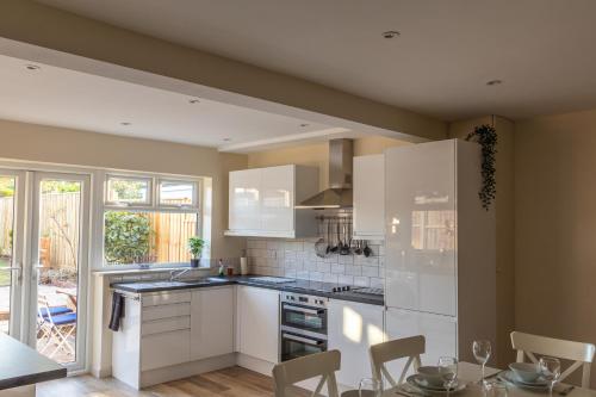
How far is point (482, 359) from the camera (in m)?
2.418
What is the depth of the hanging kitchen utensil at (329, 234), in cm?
548.0
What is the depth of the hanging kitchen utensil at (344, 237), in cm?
526.0
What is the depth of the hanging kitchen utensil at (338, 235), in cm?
532.4
